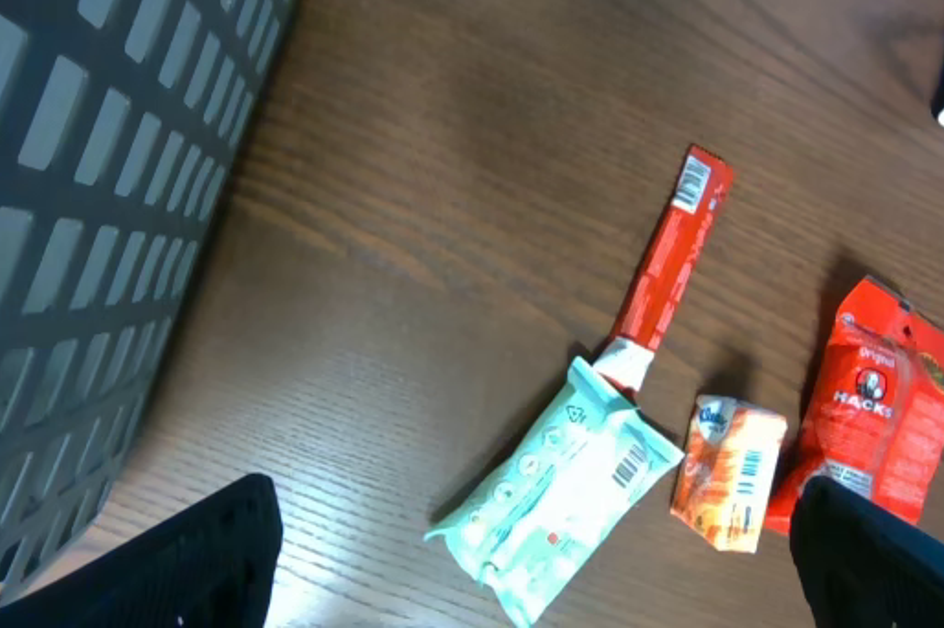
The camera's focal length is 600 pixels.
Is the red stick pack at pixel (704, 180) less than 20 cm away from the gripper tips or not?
No.

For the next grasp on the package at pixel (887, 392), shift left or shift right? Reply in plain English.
Right!

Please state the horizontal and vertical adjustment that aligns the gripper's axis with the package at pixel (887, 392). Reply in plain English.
It's 20.1 cm to the right and 12.2 cm down in the gripper's frame.

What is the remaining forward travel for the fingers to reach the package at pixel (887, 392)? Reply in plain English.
Approximately 20.6 cm.

